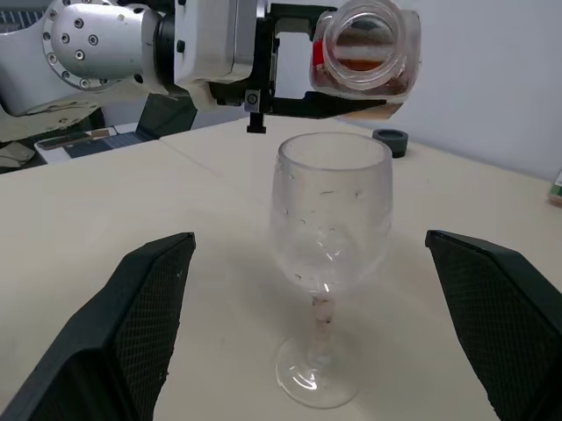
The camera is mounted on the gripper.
### Compute the depth of point x=553, y=180 in camera coordinates.
A) 553 mm
B) 1204 mm
A

### Let me know the depth of point x=410, y=143.
A) 702 mm
B) 1494 mm
C) 330 mm
A

### Tell me the distance between the camera and point x=61, y=81.
A) 122 mm
B) 37 mm
C) 67 mm
D) 222 mm
D

### For this image, is the camera closer to point x=360, y=371 or not, when compared with point x=519, y=274?
A) Yes
B) No
B

### How far away does point x=523, y=380 sit from the point where this was shot?
A) 38 mm
B) 182 mm
C) 64 mm
D) 108 mm
C

### Along the viewing direction, how far away is point x=473, y=340?
A) 141 mm
B) 45 mm
C) 79 mm
D) 25 mm
C

